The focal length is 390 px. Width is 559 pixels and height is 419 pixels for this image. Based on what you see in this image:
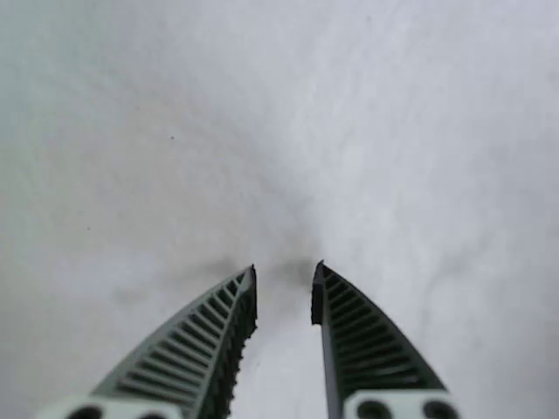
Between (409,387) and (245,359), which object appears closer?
(409,387)

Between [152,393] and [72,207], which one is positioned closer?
[152,393]

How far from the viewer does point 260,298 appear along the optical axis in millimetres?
131

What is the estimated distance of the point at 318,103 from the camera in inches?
4.80

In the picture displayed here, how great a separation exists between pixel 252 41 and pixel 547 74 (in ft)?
0.298

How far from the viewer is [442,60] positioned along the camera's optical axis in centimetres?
12.0

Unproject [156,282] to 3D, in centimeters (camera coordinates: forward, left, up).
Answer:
(12.9, 4.0, -2.3)

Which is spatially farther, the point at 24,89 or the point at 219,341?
the point at 24,89

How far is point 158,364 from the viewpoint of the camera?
0.273 ft

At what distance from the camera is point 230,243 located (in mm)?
128

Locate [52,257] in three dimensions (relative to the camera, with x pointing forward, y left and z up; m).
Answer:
(0.128, 0.073, -0.015)

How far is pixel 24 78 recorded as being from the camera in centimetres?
12.0

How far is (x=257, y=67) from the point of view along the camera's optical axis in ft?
0.395

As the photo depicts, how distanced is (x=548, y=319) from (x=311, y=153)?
9.7 centimetres

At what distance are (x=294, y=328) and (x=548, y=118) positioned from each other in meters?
0.105

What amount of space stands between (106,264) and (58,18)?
0.249ft

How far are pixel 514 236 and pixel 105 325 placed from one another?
13.7 cm

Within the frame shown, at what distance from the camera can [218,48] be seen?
0.392 ft

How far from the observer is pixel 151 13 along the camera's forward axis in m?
0.118

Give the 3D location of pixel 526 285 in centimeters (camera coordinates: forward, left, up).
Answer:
(13.0, -8.1, -2.4)

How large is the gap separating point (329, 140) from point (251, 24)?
42mm
